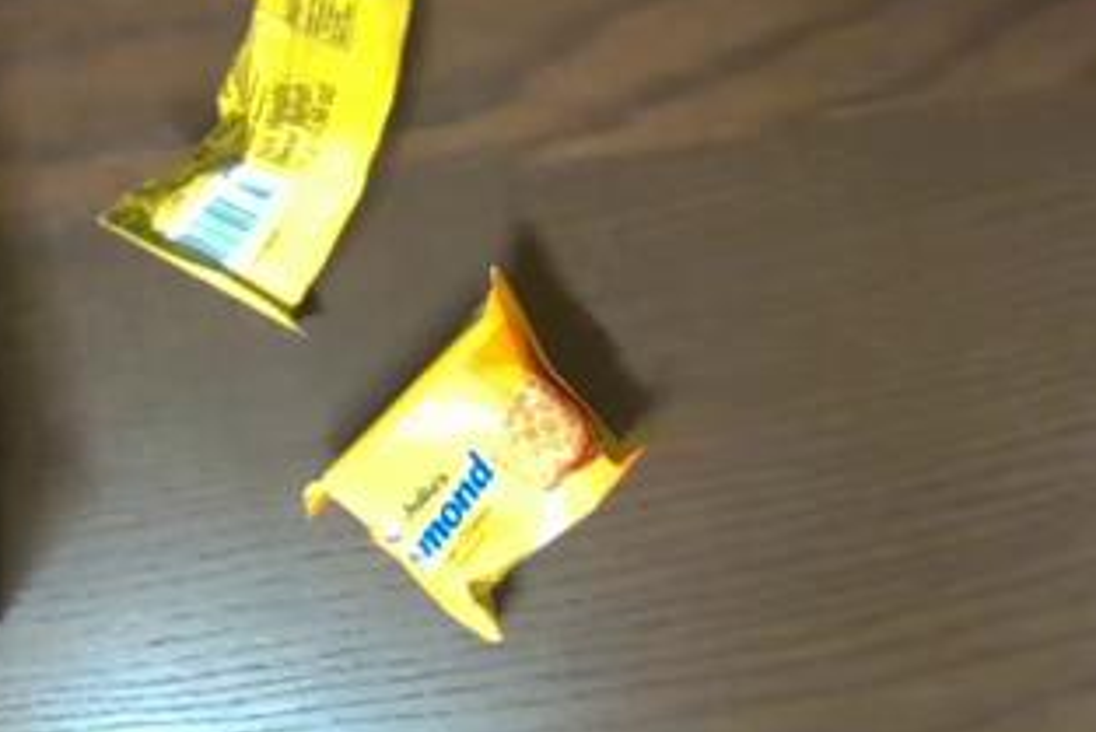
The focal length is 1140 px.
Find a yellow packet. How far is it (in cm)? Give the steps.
Position in the image: (484, 460)
Edges: (403, 565), (560, 381)
Apparent size = √((560 − 403)² + (565 − 381)²) = 242 px
Actual size ≈ 5.9 cm
Depth = focal length × actual size / apparent size = 1140 × 5.9 / 242 = 27.8 cm
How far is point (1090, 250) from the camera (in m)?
0.291
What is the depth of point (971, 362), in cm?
29.5
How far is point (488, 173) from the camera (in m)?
0.291
